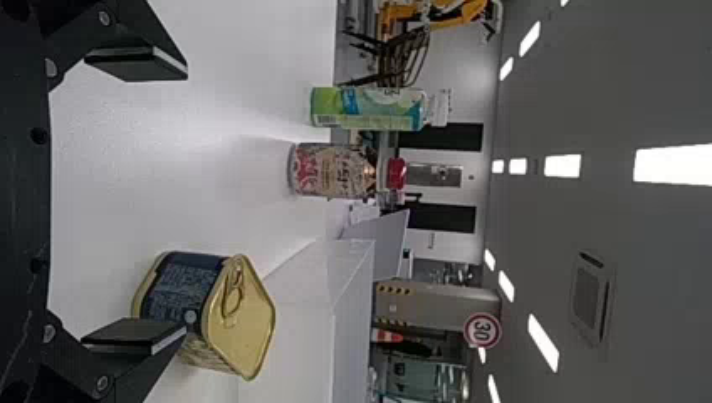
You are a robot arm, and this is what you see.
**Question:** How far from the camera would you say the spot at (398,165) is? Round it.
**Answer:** 0.43 m

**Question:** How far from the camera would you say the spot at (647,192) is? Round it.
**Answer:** 3.03 m

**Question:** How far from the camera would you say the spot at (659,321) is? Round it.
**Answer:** 2.75 m

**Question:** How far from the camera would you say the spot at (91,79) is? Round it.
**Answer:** 0.17 m

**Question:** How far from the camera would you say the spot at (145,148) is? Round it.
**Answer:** 0.21 m

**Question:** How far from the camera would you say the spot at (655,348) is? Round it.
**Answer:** 2.74 m

